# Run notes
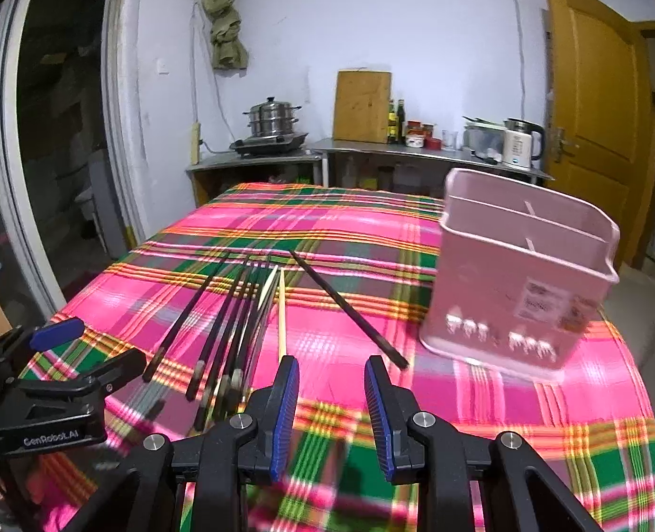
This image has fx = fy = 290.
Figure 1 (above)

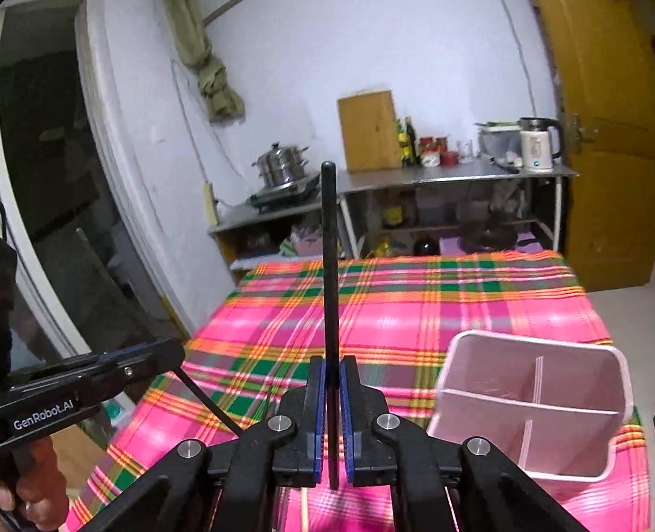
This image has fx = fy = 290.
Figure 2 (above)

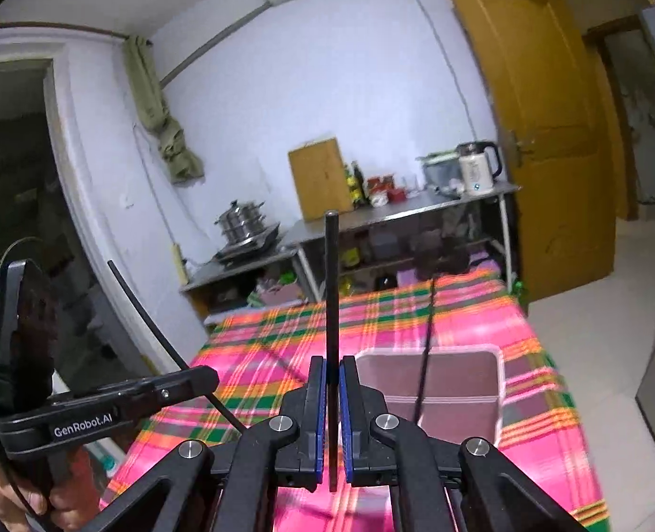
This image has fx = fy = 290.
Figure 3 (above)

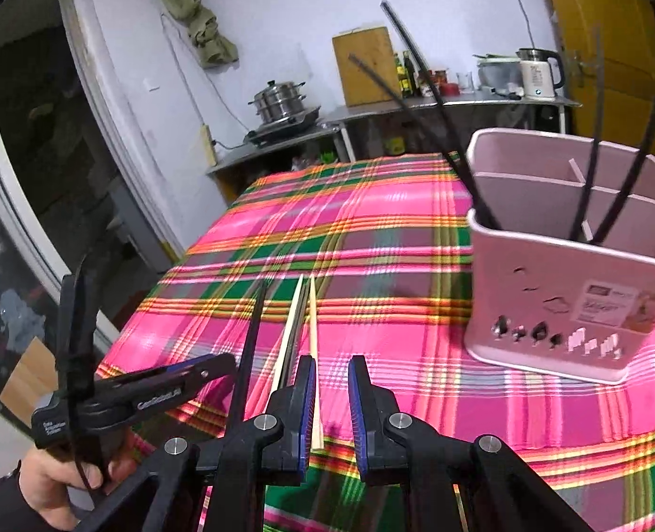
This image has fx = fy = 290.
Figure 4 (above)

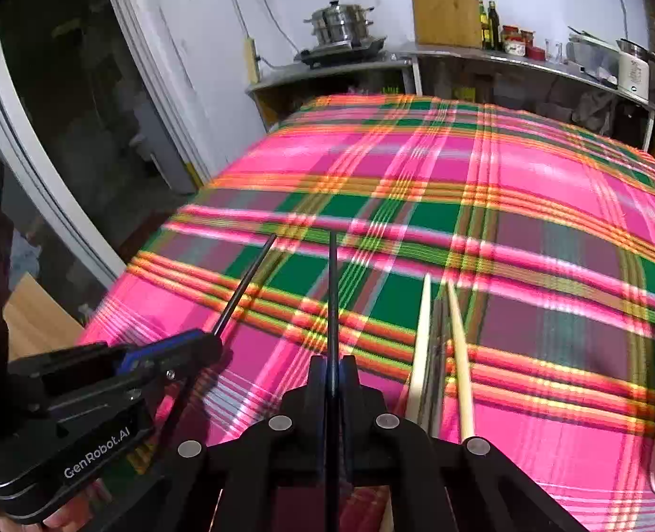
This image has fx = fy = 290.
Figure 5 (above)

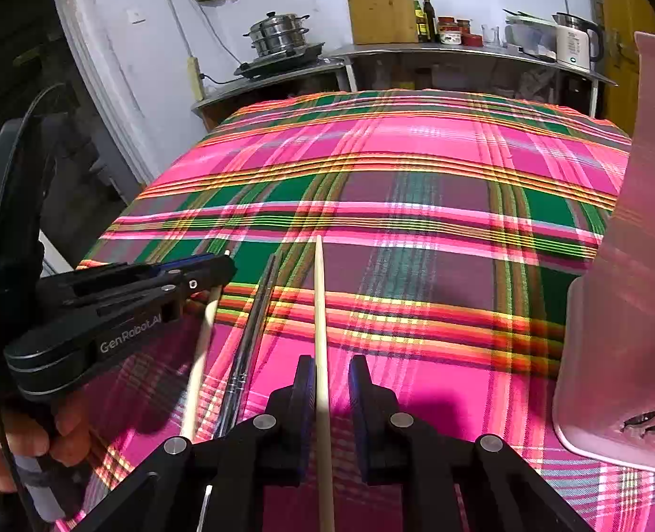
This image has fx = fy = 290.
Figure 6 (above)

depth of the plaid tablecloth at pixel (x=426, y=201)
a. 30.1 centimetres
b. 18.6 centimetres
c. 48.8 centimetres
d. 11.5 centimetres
b
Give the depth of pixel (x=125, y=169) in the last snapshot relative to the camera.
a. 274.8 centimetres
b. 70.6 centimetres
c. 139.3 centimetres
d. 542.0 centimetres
c
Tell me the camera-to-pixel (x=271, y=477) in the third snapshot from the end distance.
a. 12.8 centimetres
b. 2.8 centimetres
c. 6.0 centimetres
c
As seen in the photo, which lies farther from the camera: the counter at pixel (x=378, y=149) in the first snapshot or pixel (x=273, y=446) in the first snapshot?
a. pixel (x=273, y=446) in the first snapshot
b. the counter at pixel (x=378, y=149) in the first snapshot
b
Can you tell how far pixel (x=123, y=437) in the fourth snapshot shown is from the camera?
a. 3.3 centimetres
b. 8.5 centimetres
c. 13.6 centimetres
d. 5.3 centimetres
c
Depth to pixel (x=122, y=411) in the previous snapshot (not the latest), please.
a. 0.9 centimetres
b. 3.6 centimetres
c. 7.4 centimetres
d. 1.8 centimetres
c
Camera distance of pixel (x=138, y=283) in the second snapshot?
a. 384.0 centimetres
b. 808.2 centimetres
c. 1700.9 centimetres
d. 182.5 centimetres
d
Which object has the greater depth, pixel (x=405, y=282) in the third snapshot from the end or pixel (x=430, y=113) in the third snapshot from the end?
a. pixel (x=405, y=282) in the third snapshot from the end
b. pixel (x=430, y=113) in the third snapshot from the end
b
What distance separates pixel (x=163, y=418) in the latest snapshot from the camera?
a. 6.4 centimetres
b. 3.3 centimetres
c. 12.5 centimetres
c
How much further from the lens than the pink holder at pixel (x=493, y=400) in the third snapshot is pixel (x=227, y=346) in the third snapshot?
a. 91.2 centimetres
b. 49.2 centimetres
b
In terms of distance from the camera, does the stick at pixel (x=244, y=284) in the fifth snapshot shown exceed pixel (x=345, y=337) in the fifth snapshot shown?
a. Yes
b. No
a
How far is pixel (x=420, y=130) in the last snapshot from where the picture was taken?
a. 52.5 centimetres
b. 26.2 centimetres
b
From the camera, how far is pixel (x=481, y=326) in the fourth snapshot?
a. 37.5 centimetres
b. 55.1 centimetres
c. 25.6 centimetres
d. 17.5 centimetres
d
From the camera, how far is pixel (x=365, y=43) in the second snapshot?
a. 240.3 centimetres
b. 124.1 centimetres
b
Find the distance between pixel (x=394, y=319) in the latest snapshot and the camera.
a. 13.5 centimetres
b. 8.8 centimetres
a
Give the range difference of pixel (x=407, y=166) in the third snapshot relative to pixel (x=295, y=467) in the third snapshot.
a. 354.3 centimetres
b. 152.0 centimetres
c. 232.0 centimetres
b
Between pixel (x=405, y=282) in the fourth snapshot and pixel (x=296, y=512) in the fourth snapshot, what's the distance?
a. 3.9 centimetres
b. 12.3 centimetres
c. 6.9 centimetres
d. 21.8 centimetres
d
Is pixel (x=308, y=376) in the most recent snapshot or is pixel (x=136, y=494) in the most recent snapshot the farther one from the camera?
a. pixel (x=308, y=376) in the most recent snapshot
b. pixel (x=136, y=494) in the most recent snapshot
a
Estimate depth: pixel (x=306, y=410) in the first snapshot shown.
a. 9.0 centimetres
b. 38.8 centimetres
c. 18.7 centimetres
c
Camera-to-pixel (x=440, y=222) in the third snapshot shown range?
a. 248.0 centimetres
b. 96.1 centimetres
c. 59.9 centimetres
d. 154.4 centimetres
d
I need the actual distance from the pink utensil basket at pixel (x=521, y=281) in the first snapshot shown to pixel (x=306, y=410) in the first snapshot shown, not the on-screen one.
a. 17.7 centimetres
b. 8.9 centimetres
a
